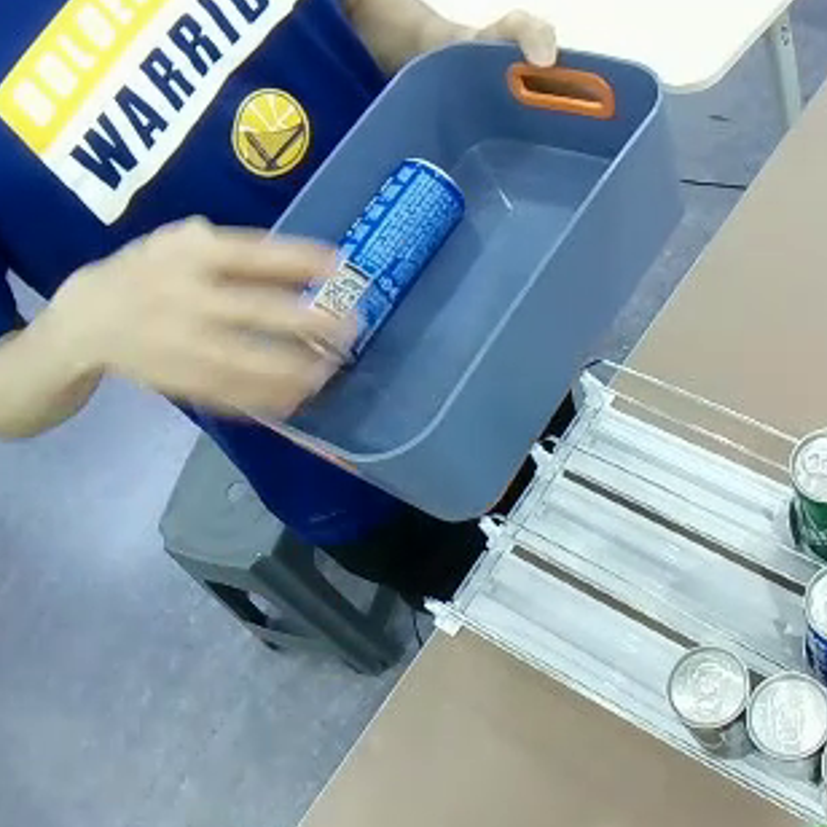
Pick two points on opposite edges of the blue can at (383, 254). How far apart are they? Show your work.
True size ≈ 5.3 cm
Opposite edges: (349, 228), (416, 278)
Size in the image = √((416 − 349)² + (278 − 228)²) = 84 px
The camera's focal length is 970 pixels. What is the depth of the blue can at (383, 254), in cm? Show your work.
Distance = focal length × true size / size in the image = 970 × 5.3 / 84 = 61.2 cm
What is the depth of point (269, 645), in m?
1.88
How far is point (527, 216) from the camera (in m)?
0.61
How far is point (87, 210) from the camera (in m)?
0.55
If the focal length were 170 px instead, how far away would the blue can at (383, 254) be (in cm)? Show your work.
Distance = focal length × true size / size in the image = 170 × 5.3 / 84 = 10.7 cm
